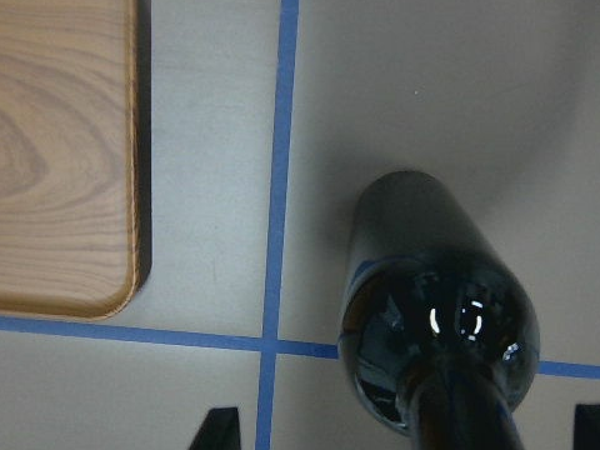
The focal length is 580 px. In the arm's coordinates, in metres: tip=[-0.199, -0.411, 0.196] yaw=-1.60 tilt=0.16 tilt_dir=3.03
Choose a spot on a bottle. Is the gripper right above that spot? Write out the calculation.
Bottle: at (438, 289)
Going straight down, the gripper lands at: (403, 421)
Error right in the picture ≈ 0.014 m
Error up in the picture ≈ 0.023 m
Picture right, in the arm's axes = (cos(yaw), sin(yaw)) = (cos(-1.60), sin(-1.60)) = (-0.029, -1.000)
Picture up, in the arm's axes = (-sin(yaw), cos(yaw)) = (1.000, -0.029)
Move = error right × picture right + error up × picture up = 0.014 × (-0.029, -1.000) + 0.023 × (1.000, -0.029) = (0.023, -0.015) m
New position = tip + move = (-0.199, -0.411) + (0.023, -0.015) = (-0.176, -0.426) m
Length of the move = √(0.023² + (-0.015)²) = 0.027 m
Lined up (within 0.02 m)? 0.027 ≥ 0.02, so no
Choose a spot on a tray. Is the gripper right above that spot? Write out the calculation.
Tray: at (31, 125)
Going straight down, the gripper lands at: (403, 421)
Error right in the picture ≈ -0.205 m
Error up in the picture ≈ 0.061 m
Picture right, in the arm's axes = (cos(yaw), sin(yaw)) = (cos(-1.60), sin(-1.60)) = (-0.029, -1.000)
Picture up, in the arm's axes = (-sin(yaw), cos(yaw)) = (1.000, -0.029)
Move = error right × picture right + error up × picture up = -0.205 × (-0.029, -1.000) + 0.061 × (1.000, -0.029) = (0.067, 0.203) m
New position = tip + move = (-0.199, -0.411) + (0.067, 0.203) = (-0.132, -0.208) m
Length of the move = √(0.067² + 0.203²) = 0.214 m
Lined up (within 0.02 m)? 0.214 ≥ 0.02, so no
